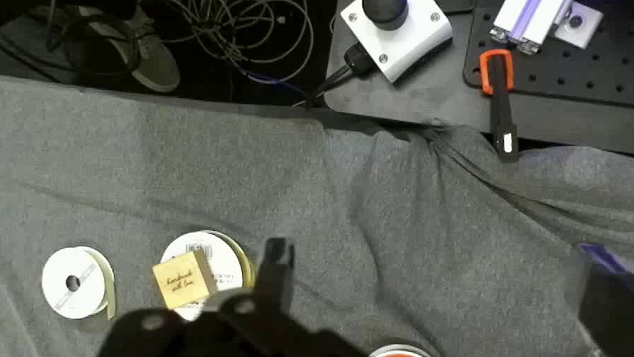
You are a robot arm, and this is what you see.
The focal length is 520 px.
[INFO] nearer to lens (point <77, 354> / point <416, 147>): point <416, 147>
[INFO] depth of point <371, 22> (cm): 50.5
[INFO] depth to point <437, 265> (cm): 51.8
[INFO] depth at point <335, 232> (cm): 54.6
